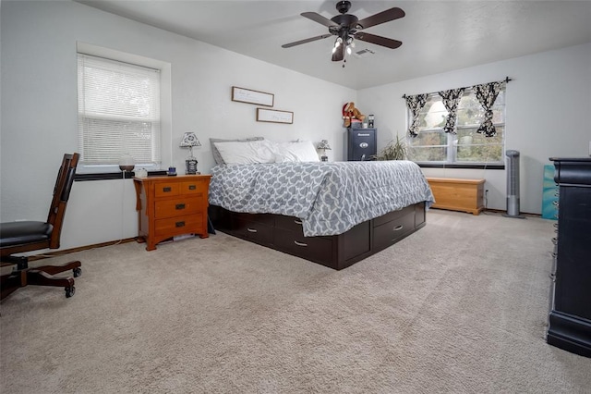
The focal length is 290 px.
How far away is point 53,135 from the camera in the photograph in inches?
107

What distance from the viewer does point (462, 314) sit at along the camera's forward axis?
5.46 feet

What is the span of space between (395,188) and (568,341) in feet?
6.10

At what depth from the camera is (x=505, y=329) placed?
4.98 ft

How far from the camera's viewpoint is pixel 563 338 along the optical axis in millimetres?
1352

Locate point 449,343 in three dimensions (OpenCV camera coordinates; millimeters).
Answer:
(751, 715, 1402)

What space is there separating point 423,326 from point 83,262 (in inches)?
108

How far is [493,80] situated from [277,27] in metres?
3.72

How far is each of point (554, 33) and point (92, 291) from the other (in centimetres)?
557

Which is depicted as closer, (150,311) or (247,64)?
(150,311)

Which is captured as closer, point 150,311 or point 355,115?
point 150,311

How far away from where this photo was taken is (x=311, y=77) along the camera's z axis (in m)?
5.34

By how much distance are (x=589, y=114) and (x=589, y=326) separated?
4232mm

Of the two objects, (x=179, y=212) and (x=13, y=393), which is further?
(x=179, y=212)

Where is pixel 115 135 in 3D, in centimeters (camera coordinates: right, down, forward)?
(-205, -70, 328)

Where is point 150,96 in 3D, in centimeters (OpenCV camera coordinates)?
(-178, -123, 351)

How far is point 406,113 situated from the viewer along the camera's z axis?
19.0 ft

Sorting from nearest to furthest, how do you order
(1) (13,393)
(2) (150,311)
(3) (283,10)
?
(1) (13,393), (2) (150,311), (3) (283,10)

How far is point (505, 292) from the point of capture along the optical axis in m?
1.94

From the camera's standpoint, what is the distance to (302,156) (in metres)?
4.29

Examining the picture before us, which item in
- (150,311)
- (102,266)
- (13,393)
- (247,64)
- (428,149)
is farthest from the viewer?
(428,149)

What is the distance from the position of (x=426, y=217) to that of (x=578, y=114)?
260 cm

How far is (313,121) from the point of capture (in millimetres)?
5461
